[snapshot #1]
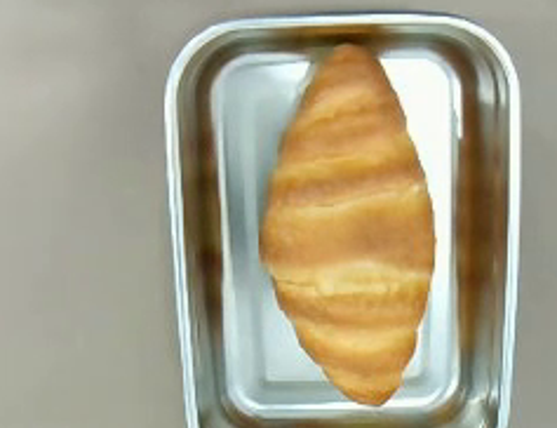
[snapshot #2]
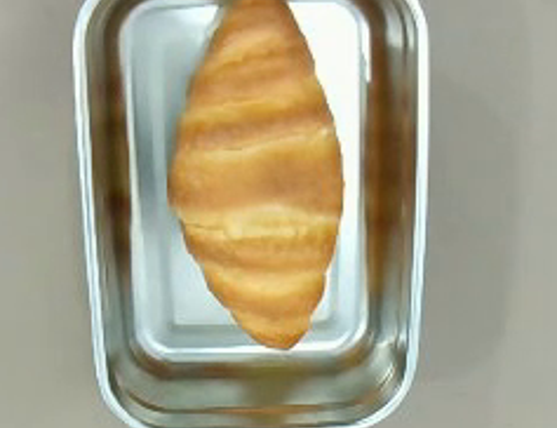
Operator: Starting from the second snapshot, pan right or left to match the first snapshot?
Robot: left
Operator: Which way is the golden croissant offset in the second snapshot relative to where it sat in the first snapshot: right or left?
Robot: left
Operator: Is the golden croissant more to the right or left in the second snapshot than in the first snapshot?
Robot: left
